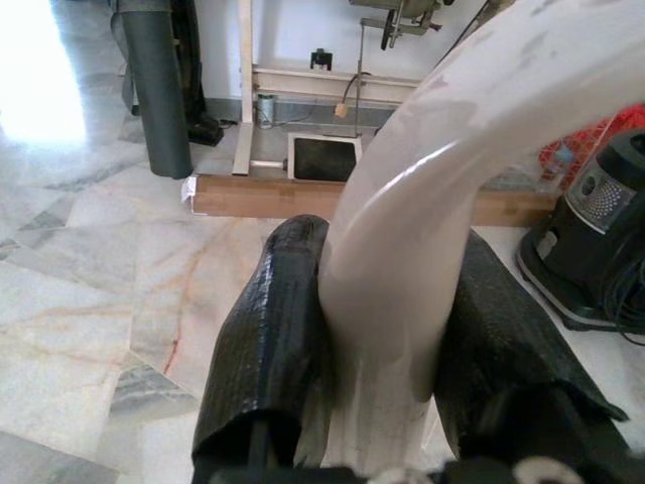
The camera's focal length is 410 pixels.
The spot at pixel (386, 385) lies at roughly 0.072m from the camera.
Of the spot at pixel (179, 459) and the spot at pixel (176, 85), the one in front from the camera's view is the spot at pixel (179, 459).
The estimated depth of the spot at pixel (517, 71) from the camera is 0.077m.
